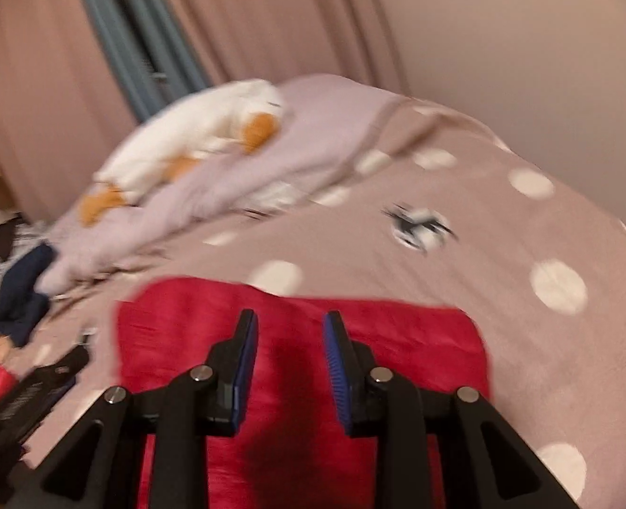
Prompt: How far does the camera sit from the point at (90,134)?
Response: 1038 mm

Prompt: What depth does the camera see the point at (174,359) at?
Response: 134 mm

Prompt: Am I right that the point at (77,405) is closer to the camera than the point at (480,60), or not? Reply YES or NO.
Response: YES

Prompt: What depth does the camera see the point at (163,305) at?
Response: 157 mm

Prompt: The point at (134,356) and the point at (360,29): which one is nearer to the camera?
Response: the point at (134,356)

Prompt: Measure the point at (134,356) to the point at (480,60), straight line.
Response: 1144 mm

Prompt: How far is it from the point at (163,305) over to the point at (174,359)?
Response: 38 mm

